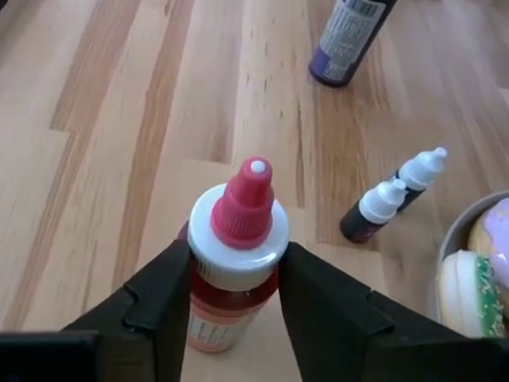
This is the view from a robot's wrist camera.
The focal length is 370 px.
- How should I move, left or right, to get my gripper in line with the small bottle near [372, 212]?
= right
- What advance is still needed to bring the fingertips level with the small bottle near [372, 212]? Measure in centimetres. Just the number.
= 7.9
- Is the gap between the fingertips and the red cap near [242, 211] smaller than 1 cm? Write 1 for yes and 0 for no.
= 0
